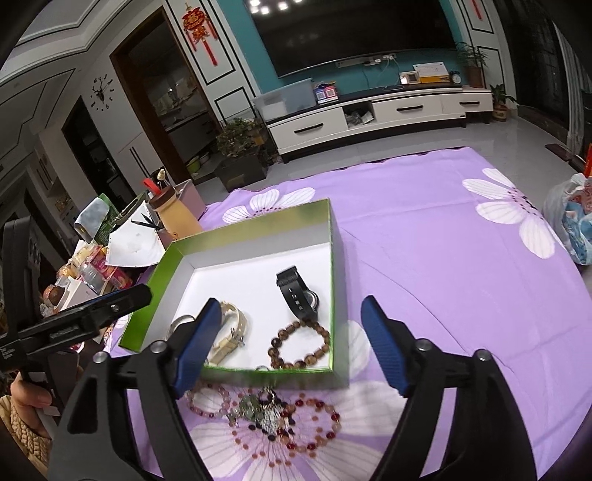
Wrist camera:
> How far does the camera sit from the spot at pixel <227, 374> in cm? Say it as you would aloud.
Seventeen centimetres.
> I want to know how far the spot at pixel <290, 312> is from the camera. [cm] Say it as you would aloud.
Twenty-six centimetres.
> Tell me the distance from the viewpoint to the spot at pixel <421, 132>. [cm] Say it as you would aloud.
One hundred fifty-one centimetres.
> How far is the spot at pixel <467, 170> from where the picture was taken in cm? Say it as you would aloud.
Thirty-three centimetres.
